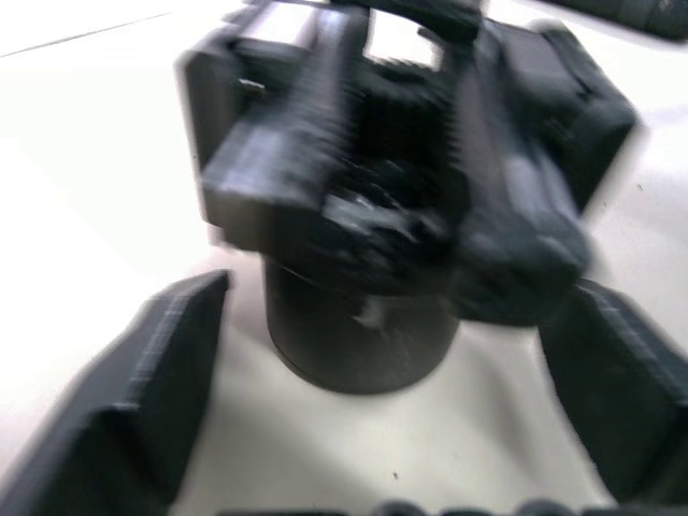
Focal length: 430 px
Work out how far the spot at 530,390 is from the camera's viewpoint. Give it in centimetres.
approx. 10.0 centimetres

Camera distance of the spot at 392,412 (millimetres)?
approx. 93 millimetres

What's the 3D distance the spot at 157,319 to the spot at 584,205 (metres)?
approx. 0.069 metres

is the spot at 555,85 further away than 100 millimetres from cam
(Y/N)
N

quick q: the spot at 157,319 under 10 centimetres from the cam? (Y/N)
Y

